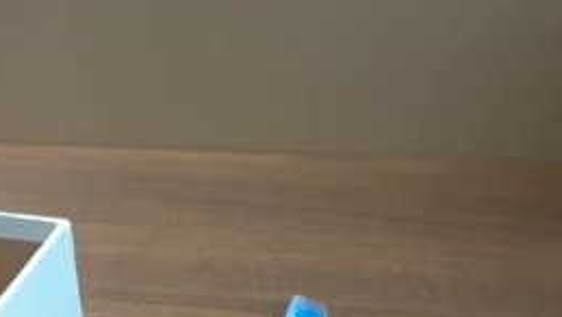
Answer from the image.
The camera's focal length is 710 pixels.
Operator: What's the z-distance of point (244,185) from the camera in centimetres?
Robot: 57.6 centimetres
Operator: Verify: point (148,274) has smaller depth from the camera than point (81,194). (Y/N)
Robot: Y
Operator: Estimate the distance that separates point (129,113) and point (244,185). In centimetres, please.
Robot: 13.2 centimetres
